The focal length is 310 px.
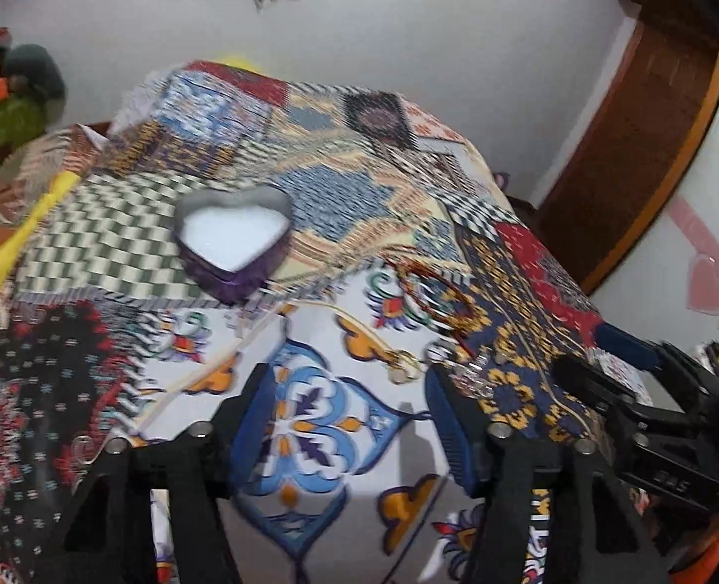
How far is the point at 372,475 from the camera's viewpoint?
11.5 centimetres

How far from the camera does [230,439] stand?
71 millimetres

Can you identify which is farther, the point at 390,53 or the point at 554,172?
the point at 554,172

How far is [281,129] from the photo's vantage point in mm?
499

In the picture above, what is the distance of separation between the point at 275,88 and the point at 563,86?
5.846 ft

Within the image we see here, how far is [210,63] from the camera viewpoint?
48.9 centimetres

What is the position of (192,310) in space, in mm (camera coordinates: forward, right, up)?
(192, -117, -13)

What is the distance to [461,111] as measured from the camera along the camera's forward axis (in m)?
1.384

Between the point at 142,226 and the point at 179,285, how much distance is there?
79mm

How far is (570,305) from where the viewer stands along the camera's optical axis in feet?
0.939

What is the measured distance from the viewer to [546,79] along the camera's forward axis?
1.216 meters

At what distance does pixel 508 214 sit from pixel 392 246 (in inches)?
10.27

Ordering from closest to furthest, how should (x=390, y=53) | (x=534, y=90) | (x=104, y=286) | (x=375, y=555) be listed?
(x=375, y=555) → (x=104, y=286) → (x=390, y=53) → (x=534, y=90)

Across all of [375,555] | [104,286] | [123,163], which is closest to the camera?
[375,555]

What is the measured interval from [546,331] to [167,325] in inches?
11.76

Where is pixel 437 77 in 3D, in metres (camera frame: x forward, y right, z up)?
(1.205, 0.393, 1.055)

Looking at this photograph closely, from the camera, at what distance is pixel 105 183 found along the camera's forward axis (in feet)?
0.802

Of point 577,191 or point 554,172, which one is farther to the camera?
point 554,172

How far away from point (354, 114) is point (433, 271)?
1.904 feet

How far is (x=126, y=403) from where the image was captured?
0.420 feet

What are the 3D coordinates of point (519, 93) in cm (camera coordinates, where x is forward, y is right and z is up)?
(129.8, 91.6, 112.6)

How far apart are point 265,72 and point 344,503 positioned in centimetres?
145.9

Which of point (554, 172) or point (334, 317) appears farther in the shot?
point (554, 172)
